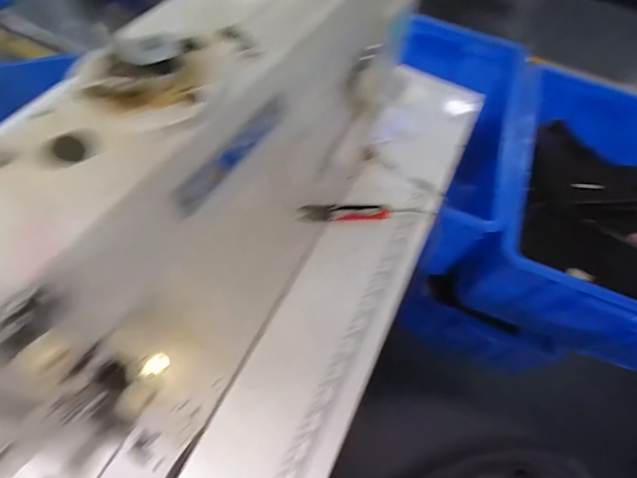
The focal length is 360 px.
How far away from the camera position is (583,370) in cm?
101.4

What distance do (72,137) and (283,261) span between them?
24.9cm

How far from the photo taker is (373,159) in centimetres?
46.8

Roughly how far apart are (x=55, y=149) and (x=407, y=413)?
517 millimetres

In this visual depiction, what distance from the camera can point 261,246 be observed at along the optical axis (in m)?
0.397

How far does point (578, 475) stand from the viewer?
400mm

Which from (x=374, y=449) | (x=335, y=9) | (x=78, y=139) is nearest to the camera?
(x=78, y=139)

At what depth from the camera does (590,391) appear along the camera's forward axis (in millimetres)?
1012

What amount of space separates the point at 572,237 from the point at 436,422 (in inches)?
19.35

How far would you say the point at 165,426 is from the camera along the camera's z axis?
30.9 cm

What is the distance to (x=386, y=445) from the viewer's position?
1.672 ft

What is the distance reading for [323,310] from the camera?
38.2 centimetres

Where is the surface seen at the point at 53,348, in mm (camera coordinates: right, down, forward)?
(-103, 43, 140)

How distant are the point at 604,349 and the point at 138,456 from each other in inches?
27.66

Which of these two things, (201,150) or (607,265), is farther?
(607,265)

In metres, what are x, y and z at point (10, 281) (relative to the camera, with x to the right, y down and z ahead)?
(-0.123, 0.017, 0.143)

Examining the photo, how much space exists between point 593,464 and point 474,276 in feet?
2.717

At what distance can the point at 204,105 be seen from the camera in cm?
19.3

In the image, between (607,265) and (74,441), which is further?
(607,265)

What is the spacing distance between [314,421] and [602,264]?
0.681 m

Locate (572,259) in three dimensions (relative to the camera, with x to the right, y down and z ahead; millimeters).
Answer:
(525, 43, 745)

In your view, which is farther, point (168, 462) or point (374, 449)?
point (374, 449)

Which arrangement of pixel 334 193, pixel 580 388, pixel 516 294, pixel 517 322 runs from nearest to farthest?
pixel 334 193 < pixel 516 294 < pixel 517 322 < pixel 580 388
